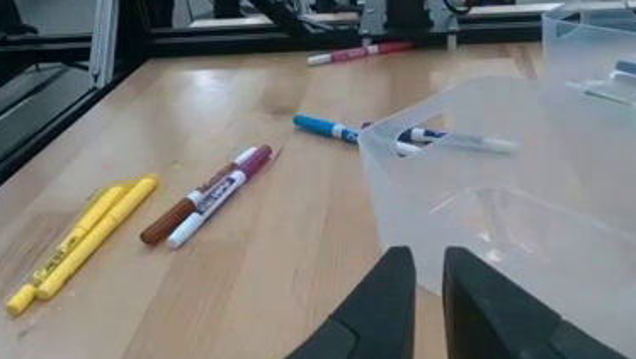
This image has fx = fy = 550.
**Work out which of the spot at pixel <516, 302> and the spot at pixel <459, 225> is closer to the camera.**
spot at pixel <516, 302>

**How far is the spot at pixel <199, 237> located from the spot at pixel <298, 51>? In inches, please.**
16.3

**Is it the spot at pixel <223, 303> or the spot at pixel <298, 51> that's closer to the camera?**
spot at pixel <223, 303>

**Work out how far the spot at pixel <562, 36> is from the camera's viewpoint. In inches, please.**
19.8

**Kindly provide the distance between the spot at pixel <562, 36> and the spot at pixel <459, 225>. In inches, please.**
10.2

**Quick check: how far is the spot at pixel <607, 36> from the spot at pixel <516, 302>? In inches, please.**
19.1

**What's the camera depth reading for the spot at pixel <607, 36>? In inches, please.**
18.6

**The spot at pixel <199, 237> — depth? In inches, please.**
15.2

